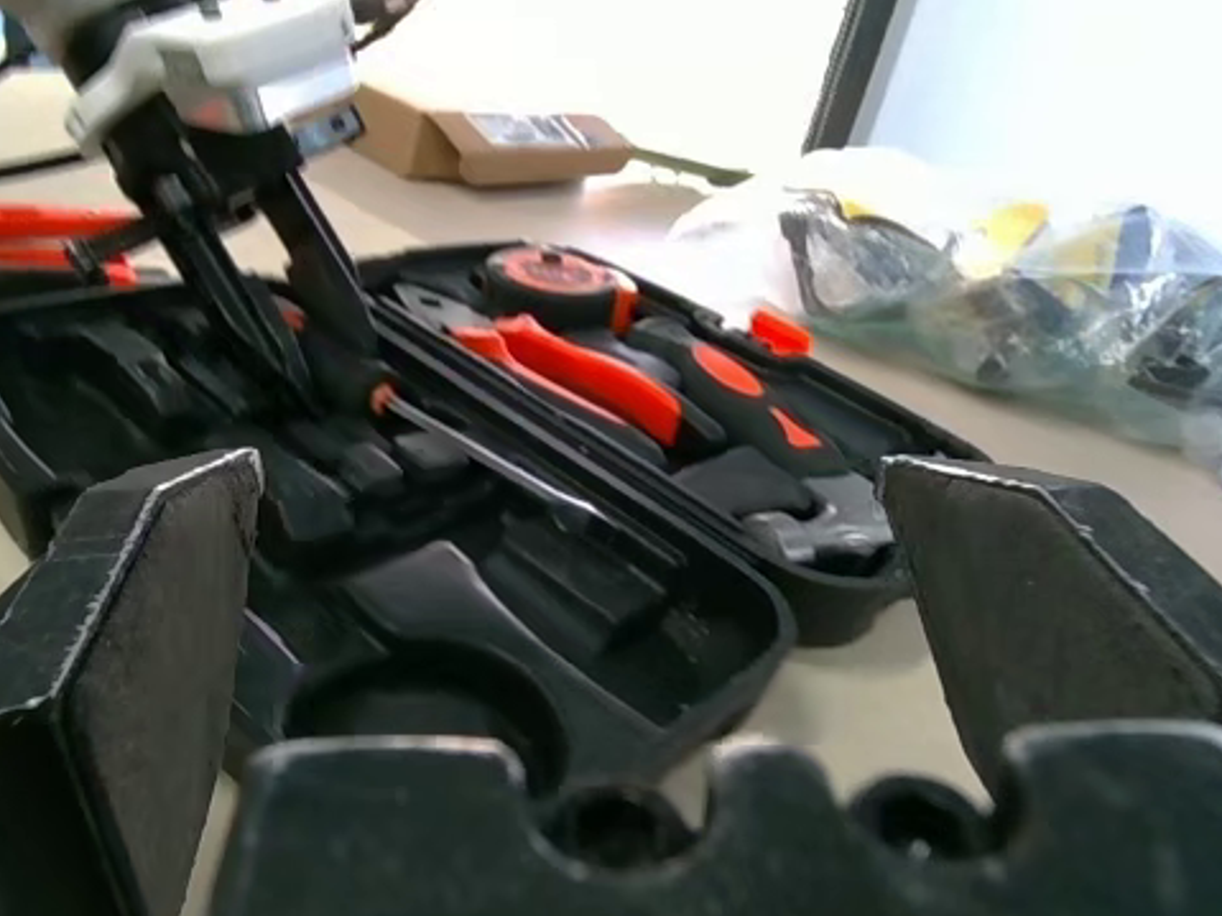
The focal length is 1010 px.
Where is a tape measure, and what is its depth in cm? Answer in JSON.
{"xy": [572, 292], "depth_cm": 42.3}
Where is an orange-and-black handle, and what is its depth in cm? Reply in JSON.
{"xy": [718, 381], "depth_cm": 37.9}
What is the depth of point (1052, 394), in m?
0.496
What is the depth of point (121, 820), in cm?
6.3
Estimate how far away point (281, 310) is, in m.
0.335
